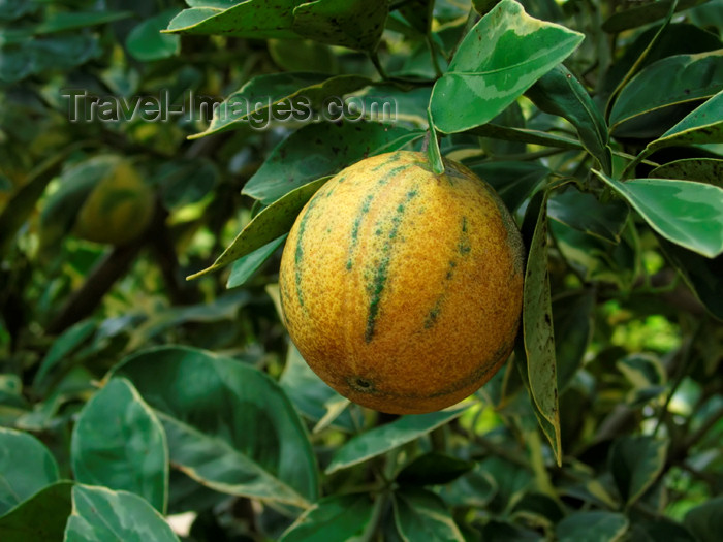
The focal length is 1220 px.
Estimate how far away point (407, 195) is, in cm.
34.4
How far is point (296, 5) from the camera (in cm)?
36.6
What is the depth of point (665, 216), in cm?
31.0
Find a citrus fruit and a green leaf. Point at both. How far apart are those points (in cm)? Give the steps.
Citrus fruit: pixel (403, 283), depth ≈ 33.5 cm
Green leaf: pixel (539, 322), depth ≈ 34.8 cm
Offset across the image ≈ 4.1 cm
Depth offset = 34.8 - 33.5 = 1.3 cm
Straight-line distance = √(offset across the image² + depth offset²) = √(4.1² + 1.3²) = 4.3 cm
